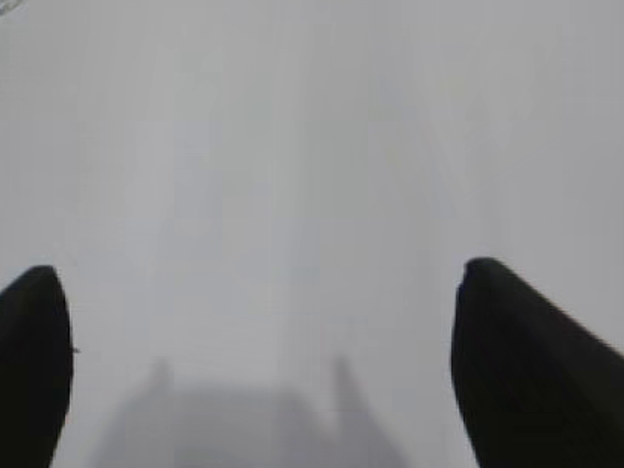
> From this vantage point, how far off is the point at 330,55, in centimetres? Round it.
I'd estimate 38 cm.
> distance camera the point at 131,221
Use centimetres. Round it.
About 32 cm from the camera.
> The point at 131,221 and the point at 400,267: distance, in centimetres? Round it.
Estimated: 12 cm.
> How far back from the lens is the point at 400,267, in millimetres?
Approximately 316 mm.
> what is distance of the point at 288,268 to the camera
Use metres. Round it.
Its depth is about 0.31 m.
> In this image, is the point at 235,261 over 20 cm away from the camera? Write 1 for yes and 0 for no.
1
